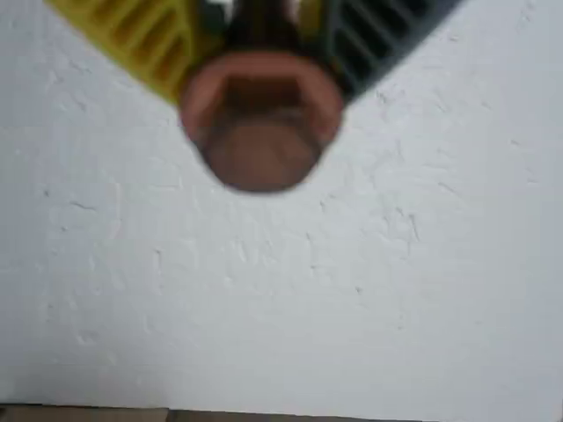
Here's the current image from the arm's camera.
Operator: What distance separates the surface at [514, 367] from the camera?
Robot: 0.287 m.
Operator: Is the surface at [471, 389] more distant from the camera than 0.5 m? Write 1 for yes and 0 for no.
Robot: 0
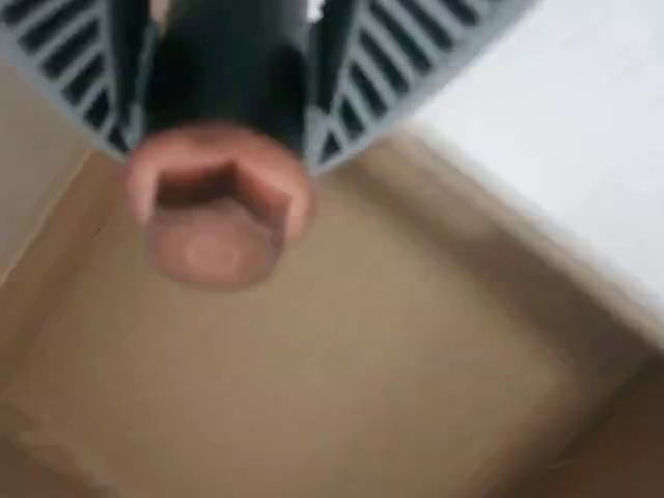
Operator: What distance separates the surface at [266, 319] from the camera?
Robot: 0.268 m.
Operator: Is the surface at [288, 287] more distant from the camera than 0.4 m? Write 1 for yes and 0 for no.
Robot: 0
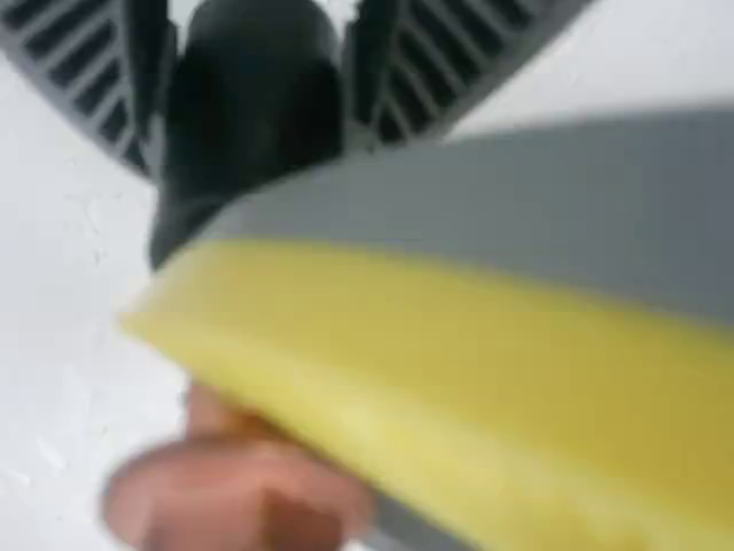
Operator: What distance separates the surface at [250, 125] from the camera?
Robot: 0.074 m.
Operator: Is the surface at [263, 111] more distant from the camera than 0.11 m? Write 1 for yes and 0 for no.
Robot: 0
